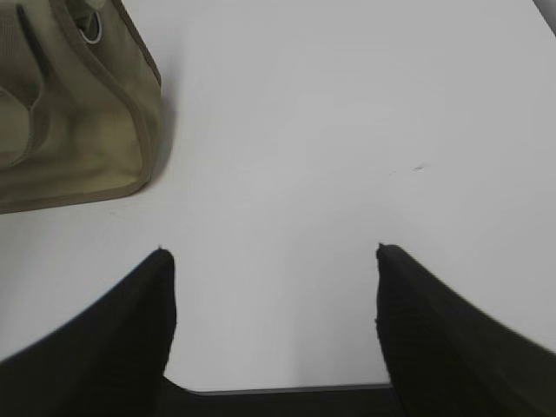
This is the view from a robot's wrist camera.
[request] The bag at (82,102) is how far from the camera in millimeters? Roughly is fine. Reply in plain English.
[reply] The camera is 359 mm from the bag at (82,102).
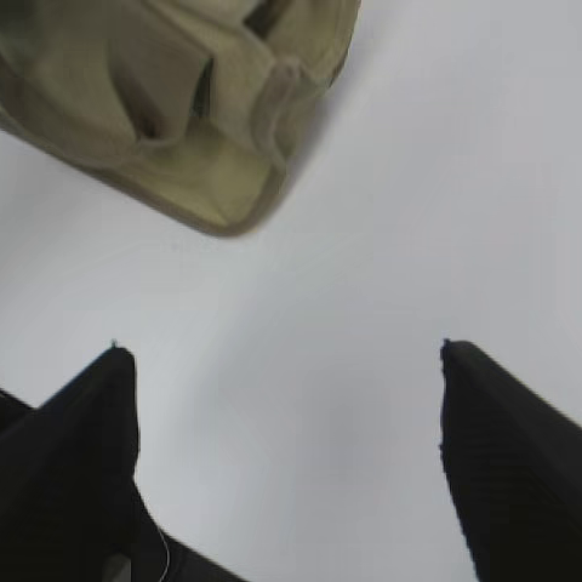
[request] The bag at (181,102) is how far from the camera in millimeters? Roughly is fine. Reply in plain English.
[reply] The camera is 286 mm from the bag at (181,102).
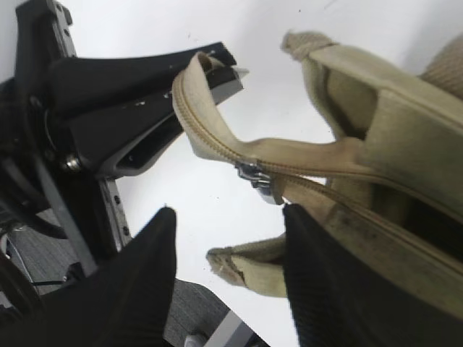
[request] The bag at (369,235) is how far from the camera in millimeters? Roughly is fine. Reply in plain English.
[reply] The camera is 120 mm from the bag.
